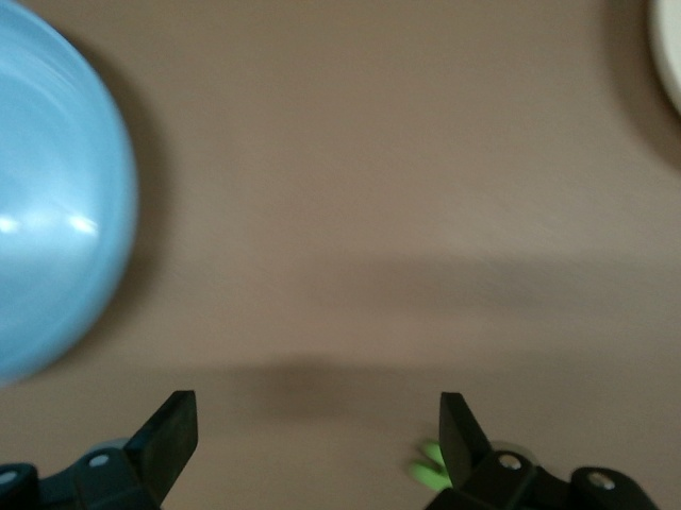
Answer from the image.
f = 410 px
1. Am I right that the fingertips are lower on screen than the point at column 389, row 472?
no
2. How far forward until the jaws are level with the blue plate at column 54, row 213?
approximately 5.9 cm
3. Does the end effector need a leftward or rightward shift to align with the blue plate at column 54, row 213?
left
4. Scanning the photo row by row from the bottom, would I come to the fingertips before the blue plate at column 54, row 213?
yes
